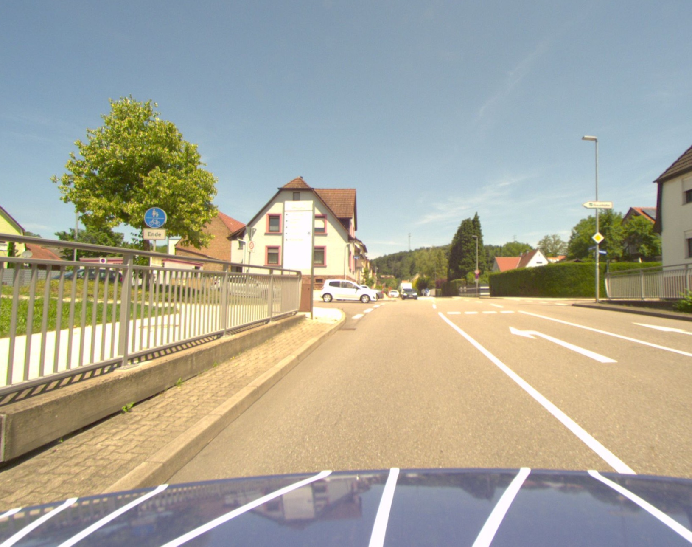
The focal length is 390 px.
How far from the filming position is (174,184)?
1550cm

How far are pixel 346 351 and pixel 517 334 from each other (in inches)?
186

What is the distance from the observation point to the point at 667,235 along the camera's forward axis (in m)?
19.4

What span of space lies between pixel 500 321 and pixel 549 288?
859 inches

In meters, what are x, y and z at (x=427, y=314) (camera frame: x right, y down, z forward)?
(3.57, 1.80, 16.40)

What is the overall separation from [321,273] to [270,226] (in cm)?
609

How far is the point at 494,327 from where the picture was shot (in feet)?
37.6

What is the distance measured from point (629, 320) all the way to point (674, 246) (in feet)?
36.7

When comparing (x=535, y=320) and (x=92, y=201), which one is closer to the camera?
(x=535, y=320)

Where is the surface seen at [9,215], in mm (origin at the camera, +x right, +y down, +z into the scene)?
(-37375, -6427, 49042)

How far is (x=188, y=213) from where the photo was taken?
1613cm

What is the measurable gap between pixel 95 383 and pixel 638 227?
123 feet

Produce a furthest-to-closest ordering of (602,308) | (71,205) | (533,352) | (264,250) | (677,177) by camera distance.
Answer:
(264,250)
(677,177)
(71,205)
(602,308)
(533,352)

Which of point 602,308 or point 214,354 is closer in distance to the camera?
point 214,354

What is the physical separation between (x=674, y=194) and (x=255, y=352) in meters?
23.2

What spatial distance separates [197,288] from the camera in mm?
6103

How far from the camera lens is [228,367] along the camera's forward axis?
22.0ft

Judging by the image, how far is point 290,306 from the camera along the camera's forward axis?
11004 millimetres

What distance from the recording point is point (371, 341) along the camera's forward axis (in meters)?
9.85

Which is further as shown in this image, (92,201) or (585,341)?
(92,201)

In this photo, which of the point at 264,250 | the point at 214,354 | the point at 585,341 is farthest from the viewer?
the point at 264,250

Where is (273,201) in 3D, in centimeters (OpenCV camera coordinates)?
(-609, -629, 3501)

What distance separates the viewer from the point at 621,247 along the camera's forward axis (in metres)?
32.4
